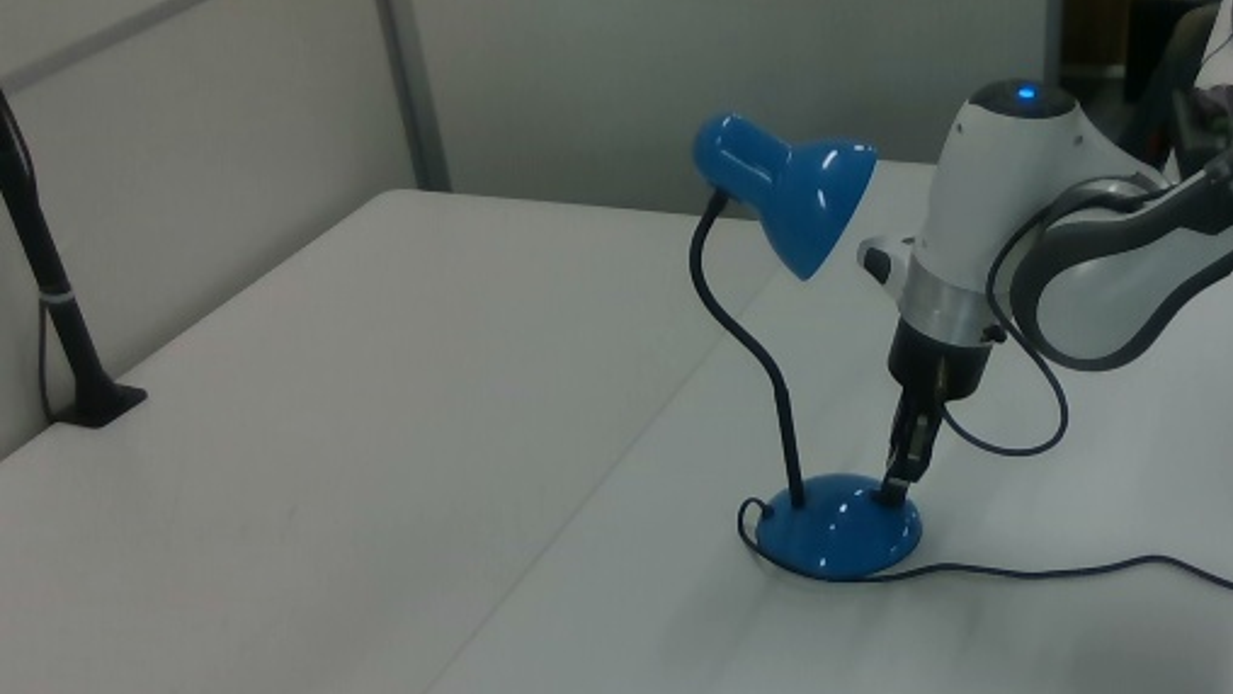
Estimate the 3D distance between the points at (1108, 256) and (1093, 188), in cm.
9.3
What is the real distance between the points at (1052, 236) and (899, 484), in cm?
29.8
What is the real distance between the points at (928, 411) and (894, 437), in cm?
5.3
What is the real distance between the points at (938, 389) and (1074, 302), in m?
0.192
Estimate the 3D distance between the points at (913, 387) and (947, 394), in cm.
2.6
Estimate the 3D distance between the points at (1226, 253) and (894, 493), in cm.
37.5
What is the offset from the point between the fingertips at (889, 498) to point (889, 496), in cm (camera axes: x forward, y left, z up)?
-1.8, 0.1, 0.1
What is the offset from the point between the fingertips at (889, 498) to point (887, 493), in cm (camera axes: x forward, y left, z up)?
-2.1, 0.4, 0.3
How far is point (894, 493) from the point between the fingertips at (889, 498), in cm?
2.2
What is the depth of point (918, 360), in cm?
110.4
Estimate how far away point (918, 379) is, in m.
1.113
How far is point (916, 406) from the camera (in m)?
1.127
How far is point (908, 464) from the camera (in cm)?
113.6
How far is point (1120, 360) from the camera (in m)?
0.967
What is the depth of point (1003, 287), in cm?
105.2
